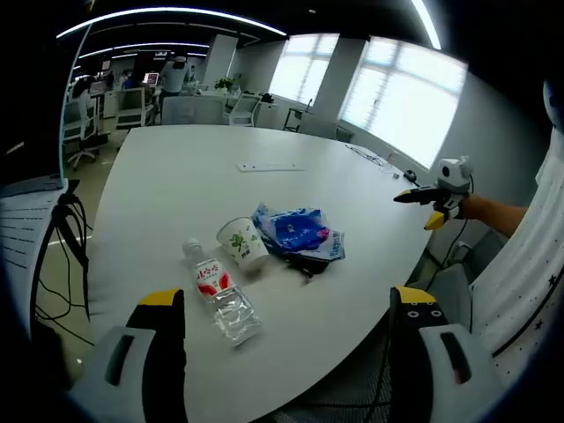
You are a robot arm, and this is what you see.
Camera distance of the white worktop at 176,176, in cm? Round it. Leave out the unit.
46

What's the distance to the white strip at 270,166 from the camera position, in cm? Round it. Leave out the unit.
69

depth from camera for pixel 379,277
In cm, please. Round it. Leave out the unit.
39

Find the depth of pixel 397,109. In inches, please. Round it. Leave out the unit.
80

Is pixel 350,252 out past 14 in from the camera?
Yes.

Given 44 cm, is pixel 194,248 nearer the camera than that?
Yes.

